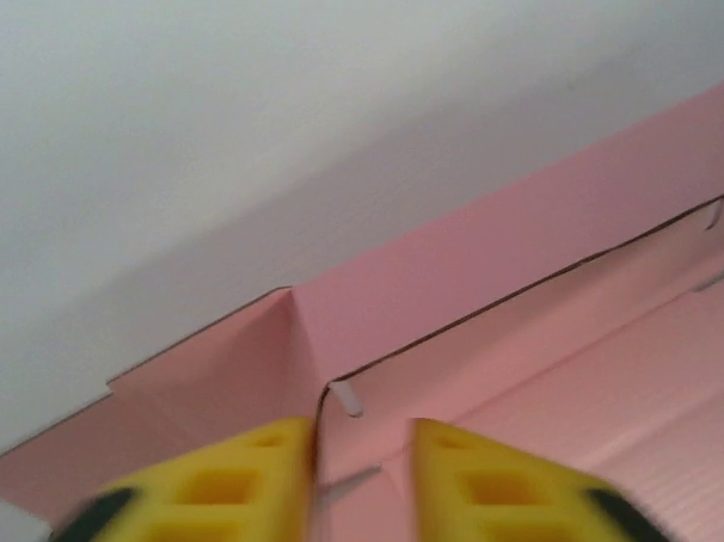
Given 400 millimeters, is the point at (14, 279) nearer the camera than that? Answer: Yes
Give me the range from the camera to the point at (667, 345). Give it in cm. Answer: 19.0 centimeters
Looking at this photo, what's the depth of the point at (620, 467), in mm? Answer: 180 millimeters
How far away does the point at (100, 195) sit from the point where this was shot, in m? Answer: 0.205 meters
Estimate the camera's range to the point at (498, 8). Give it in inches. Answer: 9.5 inches
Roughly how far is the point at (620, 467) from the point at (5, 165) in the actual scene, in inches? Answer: 11.3 inches
